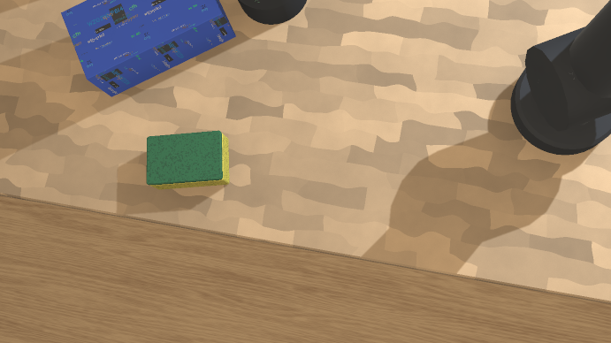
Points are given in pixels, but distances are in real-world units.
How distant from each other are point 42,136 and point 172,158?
0.188m

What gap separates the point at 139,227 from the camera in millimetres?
1702

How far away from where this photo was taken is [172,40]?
2.268 feet

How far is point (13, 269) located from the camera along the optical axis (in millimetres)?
1729

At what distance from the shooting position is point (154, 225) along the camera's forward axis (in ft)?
5.567

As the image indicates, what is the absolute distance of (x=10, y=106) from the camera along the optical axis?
769 millimetres

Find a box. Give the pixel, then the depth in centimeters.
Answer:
(148, 25), 69.3 centimeters

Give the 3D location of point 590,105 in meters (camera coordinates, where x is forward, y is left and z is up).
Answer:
(0.536, -0.254, 0.059)

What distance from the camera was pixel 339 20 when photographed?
2.396 feet

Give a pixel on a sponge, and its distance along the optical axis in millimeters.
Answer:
[187, 160], 684 millimeters

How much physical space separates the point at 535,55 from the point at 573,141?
12.0cm

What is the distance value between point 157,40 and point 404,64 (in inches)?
11.11

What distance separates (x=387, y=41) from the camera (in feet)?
2.350

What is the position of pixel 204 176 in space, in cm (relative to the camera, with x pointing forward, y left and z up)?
(67.7, 11.1, -0.5)

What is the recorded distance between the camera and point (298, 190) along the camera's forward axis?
0.696 m
